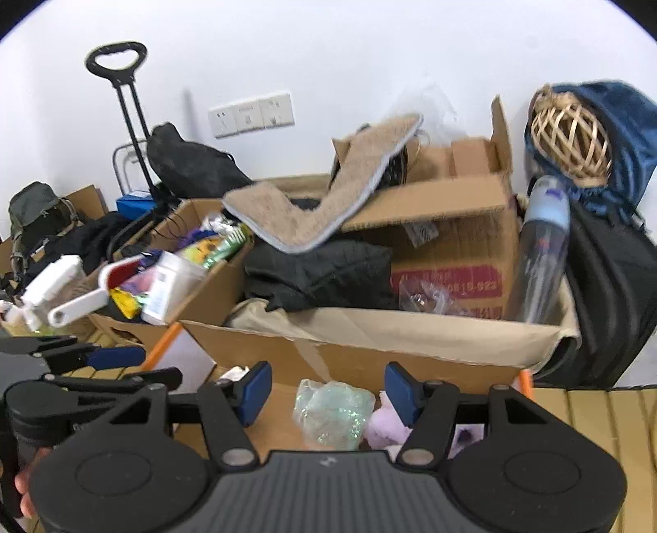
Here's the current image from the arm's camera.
The blurred iridescent bag seen at (332, 412) appears at a camera distance of 21.4 cm.
Relative to the camera, point (368, 337) sits at a depth of 33.8 cm.
Relative to the camera, point (302, 138) sits at a depth of 71.4 cm.
Between point (518, 158) and point (541, 144), the more distant from the lens is point (518, 158).
Point (382, 298) is at a depth of 31.9 cm.
